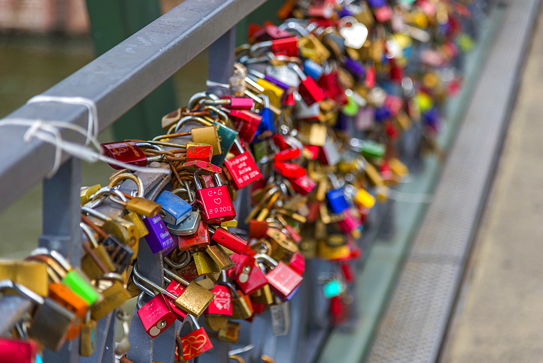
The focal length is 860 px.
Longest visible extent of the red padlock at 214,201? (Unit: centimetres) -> about 6.2 cm
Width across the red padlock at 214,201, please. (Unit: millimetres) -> about 36 mm
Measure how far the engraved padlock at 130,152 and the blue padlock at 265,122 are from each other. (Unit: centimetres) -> about 27.6 cm
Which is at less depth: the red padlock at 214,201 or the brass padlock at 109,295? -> the brass padlock
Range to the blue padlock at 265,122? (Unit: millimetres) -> about 1116 mm
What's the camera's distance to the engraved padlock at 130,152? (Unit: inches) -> about 34.7 in
